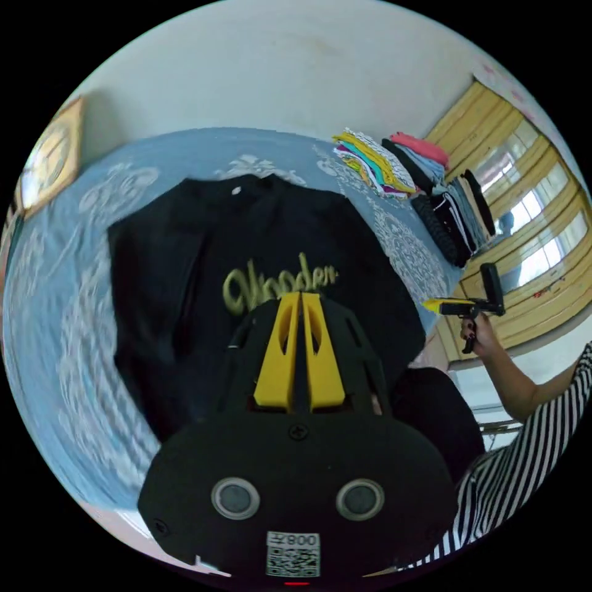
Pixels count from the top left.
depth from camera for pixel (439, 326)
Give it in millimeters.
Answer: 1274 mm
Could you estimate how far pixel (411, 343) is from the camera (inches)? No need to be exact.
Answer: 13 in
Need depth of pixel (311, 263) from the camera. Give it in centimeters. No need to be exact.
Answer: 30 cm
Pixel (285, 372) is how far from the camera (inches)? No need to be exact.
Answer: 3 in
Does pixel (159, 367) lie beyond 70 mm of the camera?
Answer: yes
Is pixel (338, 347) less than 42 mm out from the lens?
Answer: no
